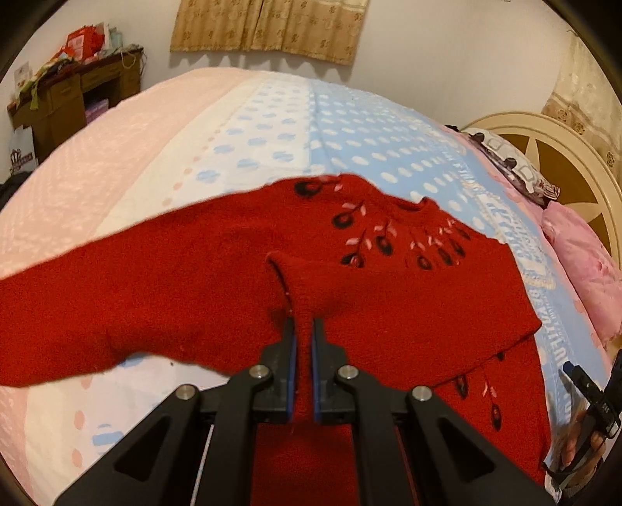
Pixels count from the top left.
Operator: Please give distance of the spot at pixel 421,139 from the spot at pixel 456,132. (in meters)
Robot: ~0.798 m
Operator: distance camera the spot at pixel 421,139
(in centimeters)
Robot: ~57.9 cm
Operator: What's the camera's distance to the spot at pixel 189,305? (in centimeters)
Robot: ~14.9 cm
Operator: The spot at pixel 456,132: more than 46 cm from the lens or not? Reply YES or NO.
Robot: YES
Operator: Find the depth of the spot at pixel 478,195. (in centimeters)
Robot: ~44.7 cm
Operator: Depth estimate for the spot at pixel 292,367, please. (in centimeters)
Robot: ~8.1 cm
